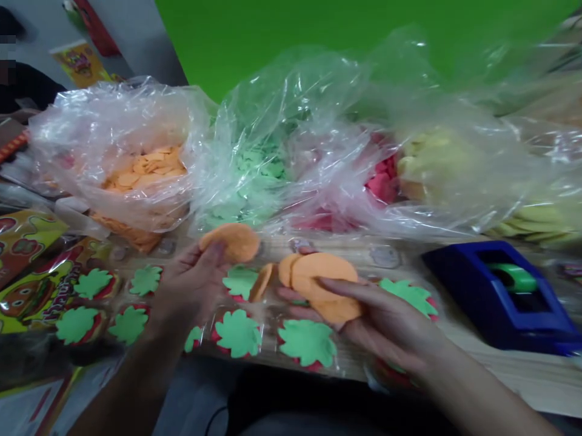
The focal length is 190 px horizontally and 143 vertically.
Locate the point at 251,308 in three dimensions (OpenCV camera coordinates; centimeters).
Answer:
(-5.9, 18.7, 29.2)

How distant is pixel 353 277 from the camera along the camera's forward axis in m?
0.209

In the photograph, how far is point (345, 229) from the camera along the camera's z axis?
0.363m

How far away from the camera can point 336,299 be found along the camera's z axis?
20.3cm

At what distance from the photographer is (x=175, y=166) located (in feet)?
1.278

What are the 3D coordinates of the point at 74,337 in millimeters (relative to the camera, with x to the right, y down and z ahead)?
(-337, 261, 211)

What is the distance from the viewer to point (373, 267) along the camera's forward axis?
1.192ft

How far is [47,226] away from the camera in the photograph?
193 mm

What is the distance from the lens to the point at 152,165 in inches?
15.39

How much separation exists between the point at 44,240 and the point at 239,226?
1.097 feet

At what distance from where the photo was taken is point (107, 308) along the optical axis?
250 mm

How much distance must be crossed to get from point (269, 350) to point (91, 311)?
311 millimetres

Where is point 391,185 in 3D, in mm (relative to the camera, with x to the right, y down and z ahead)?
(174, -80, 432)

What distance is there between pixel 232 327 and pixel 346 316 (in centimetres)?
16.4

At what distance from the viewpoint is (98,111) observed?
1.057 ft

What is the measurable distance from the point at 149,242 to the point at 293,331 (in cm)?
32.6
